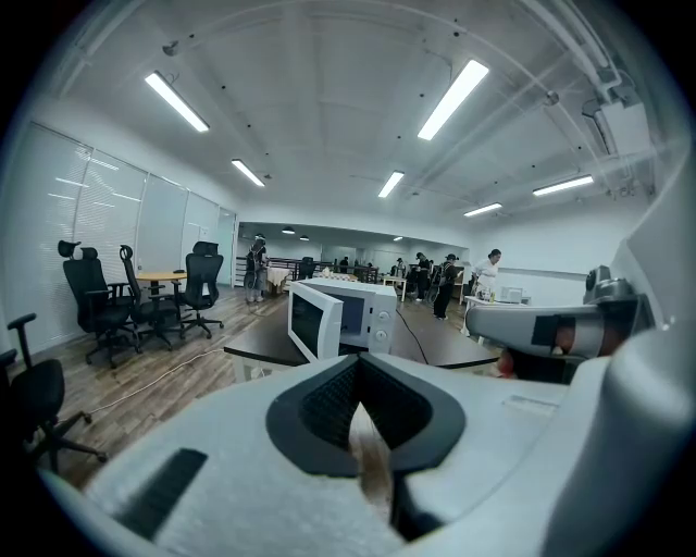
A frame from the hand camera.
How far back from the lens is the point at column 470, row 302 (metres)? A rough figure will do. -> The depth is 2.5 m.
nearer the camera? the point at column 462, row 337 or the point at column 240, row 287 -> the point at column 462, row 337
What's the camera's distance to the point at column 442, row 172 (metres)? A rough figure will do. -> Looks like 3.2 m.
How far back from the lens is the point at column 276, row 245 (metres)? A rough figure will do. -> It's about 5.4 m away.
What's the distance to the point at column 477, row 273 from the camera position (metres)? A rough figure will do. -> Approximately 2.7 m.
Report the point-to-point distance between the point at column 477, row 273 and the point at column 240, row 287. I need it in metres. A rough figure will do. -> Straight line: 6.3 m.
